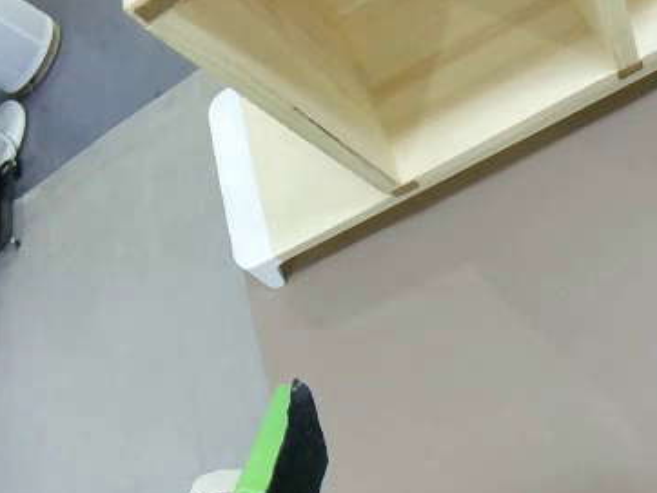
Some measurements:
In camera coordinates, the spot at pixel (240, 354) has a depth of 156.6 cm.
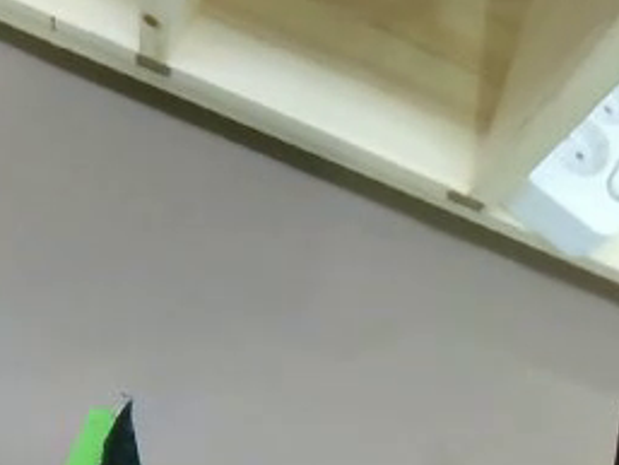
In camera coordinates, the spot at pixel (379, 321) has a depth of 51.3 cm.
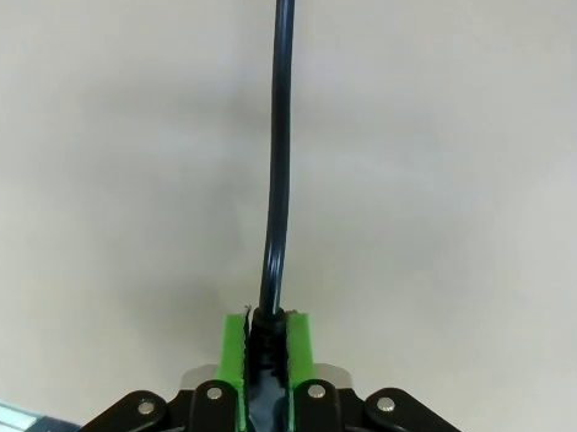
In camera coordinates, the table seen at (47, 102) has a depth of 19.8 cm.
